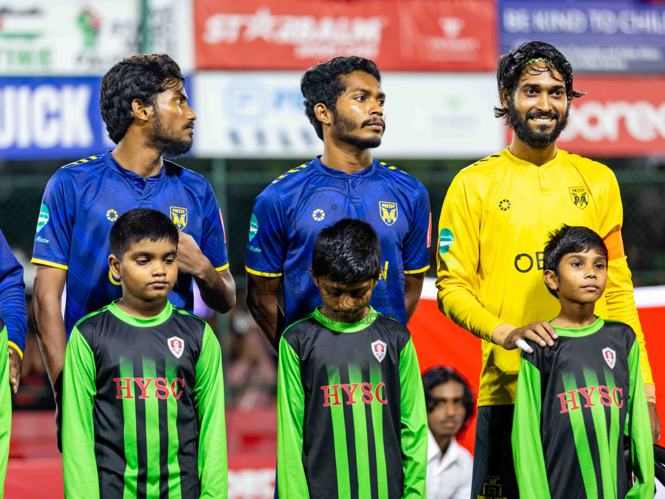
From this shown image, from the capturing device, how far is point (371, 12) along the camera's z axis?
20452 mm

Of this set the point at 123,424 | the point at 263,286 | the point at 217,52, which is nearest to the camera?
the point at 123,424

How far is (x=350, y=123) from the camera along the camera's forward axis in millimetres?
7012

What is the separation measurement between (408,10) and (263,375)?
5.40m

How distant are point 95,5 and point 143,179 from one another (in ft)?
42.4

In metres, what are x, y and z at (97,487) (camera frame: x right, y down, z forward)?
(-0.79, 0.80, 5.67)

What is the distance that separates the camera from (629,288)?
673cm

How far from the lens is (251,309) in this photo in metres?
7.10

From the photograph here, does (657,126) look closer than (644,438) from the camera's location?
No

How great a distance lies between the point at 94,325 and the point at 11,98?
12.8 meters

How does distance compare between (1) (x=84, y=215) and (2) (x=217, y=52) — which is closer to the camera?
(1) (x=84, y=215)

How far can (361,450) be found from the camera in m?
6.02

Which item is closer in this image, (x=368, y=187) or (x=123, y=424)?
(x=123, y=424)

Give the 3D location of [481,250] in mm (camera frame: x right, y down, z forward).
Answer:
(600, 5, 6757)

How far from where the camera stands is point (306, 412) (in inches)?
242

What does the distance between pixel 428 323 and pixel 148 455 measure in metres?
5.44

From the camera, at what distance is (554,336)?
610 centimetres

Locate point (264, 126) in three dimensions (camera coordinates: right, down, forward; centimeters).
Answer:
(-80, -145, 1985)

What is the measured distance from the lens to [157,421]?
5.86 meters

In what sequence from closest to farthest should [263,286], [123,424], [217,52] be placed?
[123,424] → [263,286] → [217,52]

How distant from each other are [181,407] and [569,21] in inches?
623

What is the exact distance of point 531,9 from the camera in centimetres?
2087

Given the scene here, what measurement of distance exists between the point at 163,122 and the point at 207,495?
1749mm
